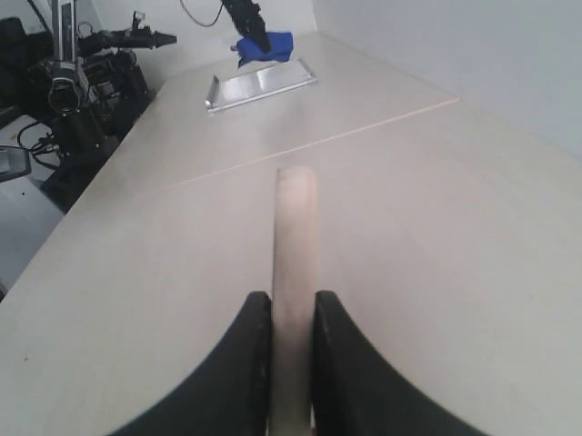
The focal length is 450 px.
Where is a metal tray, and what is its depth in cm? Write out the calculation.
Position in the image: (279, 77)
Edge pixels: (207, 96), (307, 66)
Span in pixels = sqrt((307 - 207)**2 + (96 - 66)**2) = 104 px
Actual span ~ 31.6 cm
Depth = focal length * actual span / span in pixels = 450 * 31.6 / 104 = 136.7 cm
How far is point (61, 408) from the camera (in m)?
0.381
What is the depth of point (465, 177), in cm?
53.8
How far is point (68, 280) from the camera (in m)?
0.576
